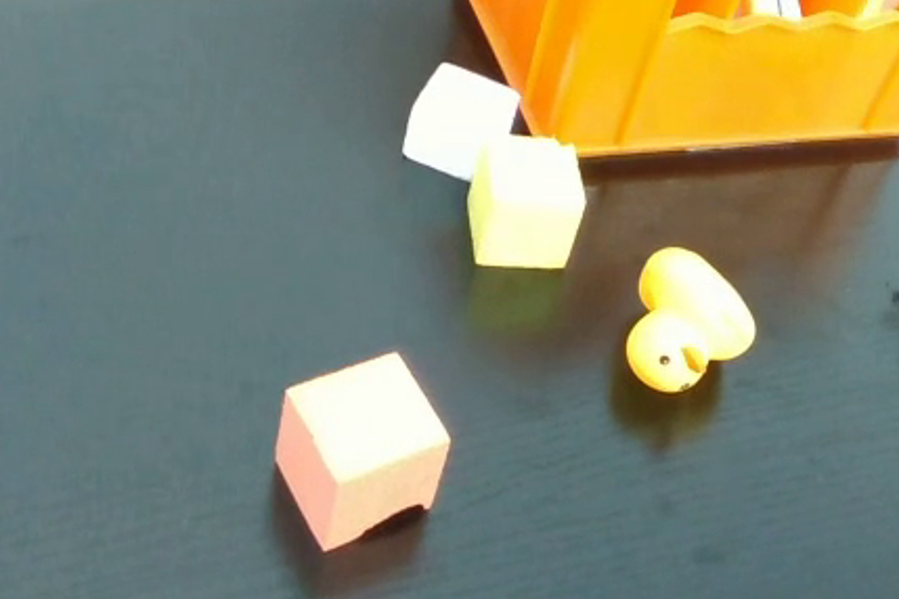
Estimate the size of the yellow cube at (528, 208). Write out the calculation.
Physical span ≈ 5.1 cm
Edges: (528, 139), (528, 267)
Apparent span = 267 − 139 = 128 px
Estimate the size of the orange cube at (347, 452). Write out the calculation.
Physical span ≈ 5.1 cm
Edges: (286, 479), (434, 415)
Apparent span = √((434 − 286)² + (479 − 415)²) = 161 px
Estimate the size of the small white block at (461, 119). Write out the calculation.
Physical span ≈ 4.5 cm
Edges: (440, 171), (479, 76)
Apparent span = √((479 − 440)² + (171 − 76)²) = 103 px
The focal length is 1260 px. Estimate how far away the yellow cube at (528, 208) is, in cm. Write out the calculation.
Distance = focal length × physical span ÷ apparent span = 1260 × 5.1 ÷ 128 = 50.2 cm
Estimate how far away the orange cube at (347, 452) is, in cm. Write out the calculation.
Distance = focal length × physical span ÷ apparent span = 1260 × 5.1 ÷ 161 = 39.9 cm
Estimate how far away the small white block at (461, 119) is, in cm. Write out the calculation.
Distance = focal length × physical span ÷ apparent span = 1260 × 4.5 ÷ 103 = 55.0 cm
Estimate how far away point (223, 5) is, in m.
0.591
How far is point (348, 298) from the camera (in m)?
0.472
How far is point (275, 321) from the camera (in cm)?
45.5
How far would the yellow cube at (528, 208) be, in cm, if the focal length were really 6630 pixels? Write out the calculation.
Distance = focal length × physical span ÷ apparent span = 6630 × 5.1 ÷ 128 = 264.2 cm
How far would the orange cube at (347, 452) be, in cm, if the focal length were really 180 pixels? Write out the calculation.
Distance = focal length × physical span ÷ apparent span = 180 × 5.1 ÷ 161 = 5.7 cm
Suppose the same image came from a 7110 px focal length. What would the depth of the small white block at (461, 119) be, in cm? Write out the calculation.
Distance = focal length × physical span ÷ apparent span = 7110 × 4.5 ÷ 103 = 310.6 cm
